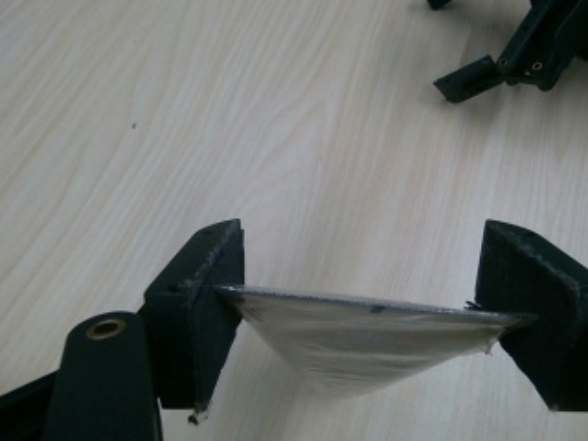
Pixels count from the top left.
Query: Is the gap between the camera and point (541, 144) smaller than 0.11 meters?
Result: nope
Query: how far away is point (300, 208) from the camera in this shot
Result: 25.5 centimeters
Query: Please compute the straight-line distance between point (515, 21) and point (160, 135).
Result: 29.6 centimeters
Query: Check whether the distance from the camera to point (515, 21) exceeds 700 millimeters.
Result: nope
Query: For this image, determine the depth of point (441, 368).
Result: 21.5 centimeters
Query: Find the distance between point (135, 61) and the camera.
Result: 30.6 centimeters
